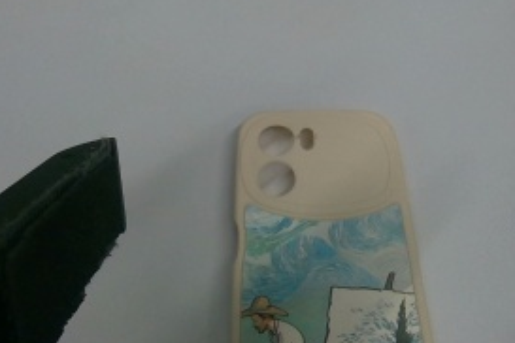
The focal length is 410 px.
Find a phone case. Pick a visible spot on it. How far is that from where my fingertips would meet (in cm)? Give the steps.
Where the fingertips would meet: pixel (322, 149), depth ~ 11.2 cm
Phone case: pixel (323, 230), depth ~ 19.0 cm
Forward = object depth - fingertip depth = 19.0 - 11.2 = 7.8 cm
Right of the fingertips ~ 0.8 cm
Down from the fingertips ~ 4.2 cm
Straight-line distance = sqrt(forward**2 + right**2 + down**2) = sqrt(7.8**2 + 0.8**2 + 4.2**2) = 8.9 cm
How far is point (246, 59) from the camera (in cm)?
25.0
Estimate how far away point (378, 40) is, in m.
0.260
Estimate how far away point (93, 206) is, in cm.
7.6
